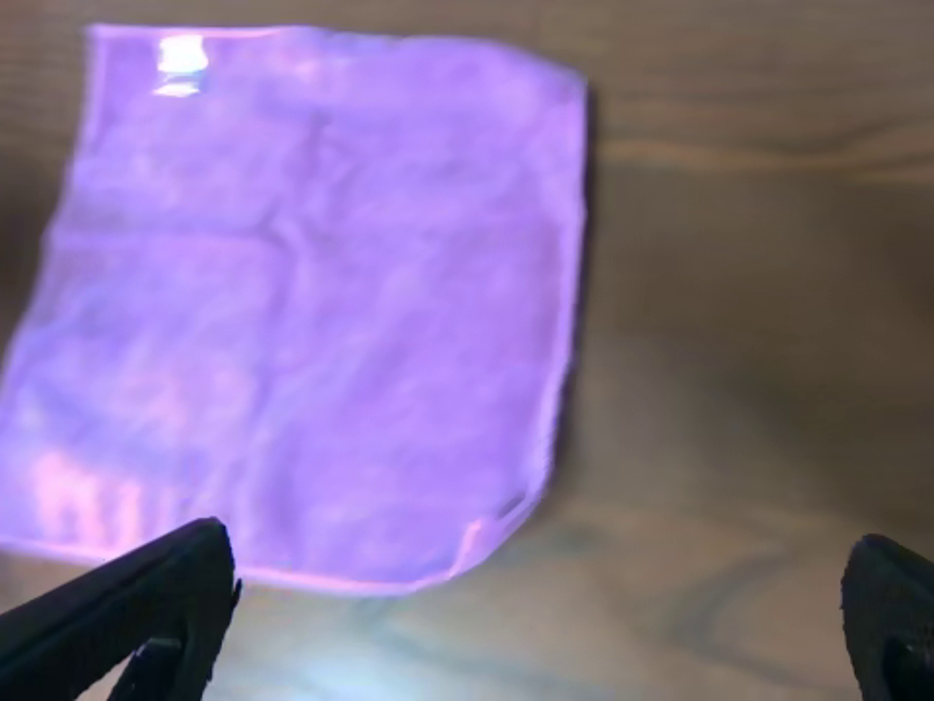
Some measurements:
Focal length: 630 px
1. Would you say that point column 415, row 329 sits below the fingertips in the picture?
no
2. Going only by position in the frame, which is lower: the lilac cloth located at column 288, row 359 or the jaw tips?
the jaw tips
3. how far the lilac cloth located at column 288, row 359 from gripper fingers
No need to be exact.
around 10 in
